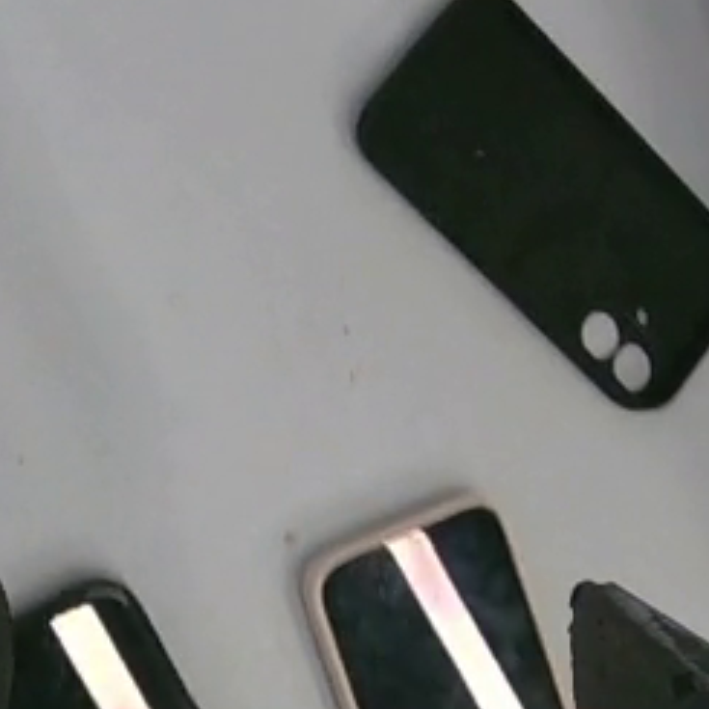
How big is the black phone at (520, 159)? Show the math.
True span ≈ 15.0 cm
Edge pixels: (411, 51), (708, 347)
Span in pixels = sqrt((708 - 411)^2 + (347 - 51)^2) = 419 px
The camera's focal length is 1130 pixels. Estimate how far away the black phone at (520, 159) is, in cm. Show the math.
Depth = focal length * true span / span in pixels = 1130 * 15.0 / 419 = 40.5 cm
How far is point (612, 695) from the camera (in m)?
0.132
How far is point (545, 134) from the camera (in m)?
0.390
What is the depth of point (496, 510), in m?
0.382
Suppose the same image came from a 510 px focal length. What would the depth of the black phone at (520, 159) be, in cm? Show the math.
Depth = focal length * true span / span in pixels = 510 * 15.0 / 419 = 18.3 cm
